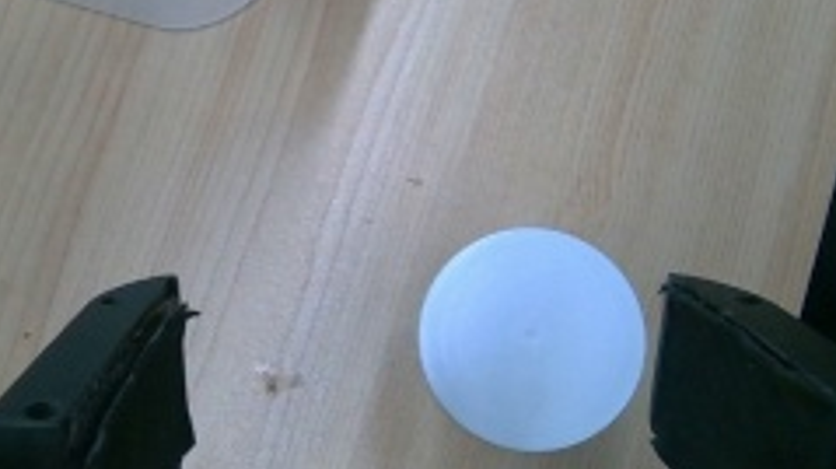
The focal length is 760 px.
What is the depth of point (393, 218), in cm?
19.7
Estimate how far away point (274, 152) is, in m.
0.204
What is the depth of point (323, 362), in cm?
19.4
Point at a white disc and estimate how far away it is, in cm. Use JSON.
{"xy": [529, 316], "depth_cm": 13.9}
